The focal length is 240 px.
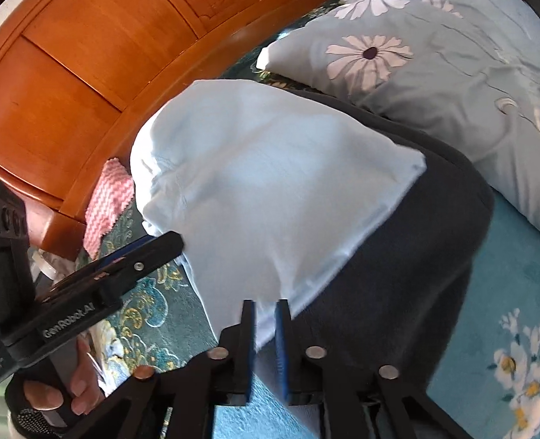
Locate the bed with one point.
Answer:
(517, 274)

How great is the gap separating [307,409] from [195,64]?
0.67m

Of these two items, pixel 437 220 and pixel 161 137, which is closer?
pixel 437 220

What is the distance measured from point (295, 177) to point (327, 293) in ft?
0.23

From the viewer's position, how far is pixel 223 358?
70 mm

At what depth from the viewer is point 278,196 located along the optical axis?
144 mm

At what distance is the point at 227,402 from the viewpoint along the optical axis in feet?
0.19

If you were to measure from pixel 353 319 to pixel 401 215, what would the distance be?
0.229 feet

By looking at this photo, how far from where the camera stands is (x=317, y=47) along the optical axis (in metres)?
0.30

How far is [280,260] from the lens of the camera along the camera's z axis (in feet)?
0.43

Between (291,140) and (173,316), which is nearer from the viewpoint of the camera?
(291,140)

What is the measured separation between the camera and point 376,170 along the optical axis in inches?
4.74

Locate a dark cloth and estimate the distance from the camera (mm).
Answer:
[412, 274], 123 mm

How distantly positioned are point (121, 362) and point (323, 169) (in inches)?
16.93

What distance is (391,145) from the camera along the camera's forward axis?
0.383 feet

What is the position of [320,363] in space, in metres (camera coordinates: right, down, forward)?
(0.017, 0.046, 0.066)

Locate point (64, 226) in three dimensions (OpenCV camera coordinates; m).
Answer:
(-0.533, 0.000, 0.453)

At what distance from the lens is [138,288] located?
34.9 centimetres

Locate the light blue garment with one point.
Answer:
(264, 180)

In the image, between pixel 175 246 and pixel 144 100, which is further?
pixel 144 100
